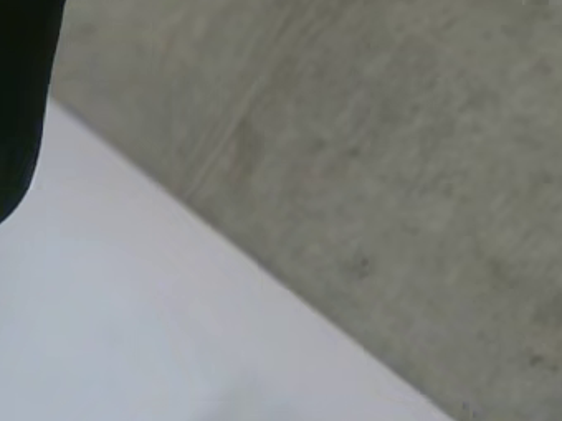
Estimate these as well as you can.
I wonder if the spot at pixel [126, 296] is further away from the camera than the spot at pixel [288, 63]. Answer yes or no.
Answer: no
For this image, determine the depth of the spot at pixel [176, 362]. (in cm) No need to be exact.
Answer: roughly 52 cm
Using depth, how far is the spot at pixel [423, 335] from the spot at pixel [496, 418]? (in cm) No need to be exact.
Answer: roughly 11 cm
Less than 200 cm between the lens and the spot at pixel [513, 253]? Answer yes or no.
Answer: yes
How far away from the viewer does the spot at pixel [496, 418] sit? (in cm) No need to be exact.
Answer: roughly 67 cm
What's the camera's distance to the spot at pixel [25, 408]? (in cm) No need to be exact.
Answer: roughly 41 cm
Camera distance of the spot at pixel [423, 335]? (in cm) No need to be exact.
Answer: roughly 69 cm
